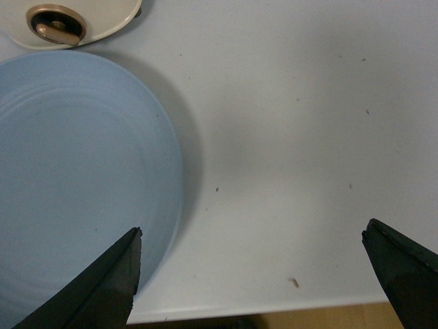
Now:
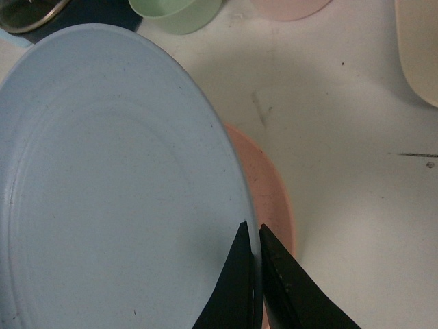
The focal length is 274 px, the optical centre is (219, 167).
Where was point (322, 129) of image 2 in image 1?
out of view
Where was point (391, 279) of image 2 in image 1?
[8, 203]
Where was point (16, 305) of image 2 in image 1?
out of view
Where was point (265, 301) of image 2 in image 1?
on the gripper
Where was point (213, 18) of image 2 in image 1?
out of view
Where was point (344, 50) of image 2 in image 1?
out of view
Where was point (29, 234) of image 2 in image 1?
out of view
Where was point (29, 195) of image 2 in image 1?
out of view
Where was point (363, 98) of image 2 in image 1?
out of view
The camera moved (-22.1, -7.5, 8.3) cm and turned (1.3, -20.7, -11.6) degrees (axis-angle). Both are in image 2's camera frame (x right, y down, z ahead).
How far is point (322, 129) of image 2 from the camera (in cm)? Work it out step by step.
Same point in image 1: out of view, so can't triangulate
Depth ≈ 24.8 cm
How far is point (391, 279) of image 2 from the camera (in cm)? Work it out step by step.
Same point in image 1: (8, 203)
Lens distortion: small
With the camera's turn undone = (8, 203) rotated by (-1.3, 20.7, 11.6) degrees = (132, 176)
Shift in x = 132 − 391 = -259 px
Pixels from centre = 132 − 219 = -87 px
Depth = (focal length × move right − pixels from centre × move ahead) / shift = (274 × (-22.1) − (-87) × 8.3) / (-259) = (-6055.4 − (-722.1)) / (-259) = -5333.3 / (-259) = 20.6 cm
